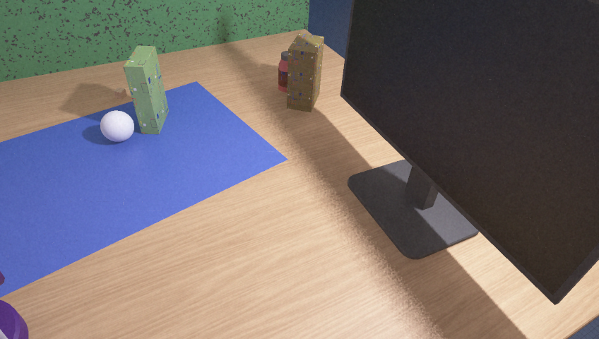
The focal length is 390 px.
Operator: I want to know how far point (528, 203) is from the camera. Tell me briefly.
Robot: Roughly 19.8 inches.
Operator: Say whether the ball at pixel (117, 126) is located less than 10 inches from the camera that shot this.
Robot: No.
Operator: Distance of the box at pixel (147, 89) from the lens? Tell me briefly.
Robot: Maybe 31.8 inches.
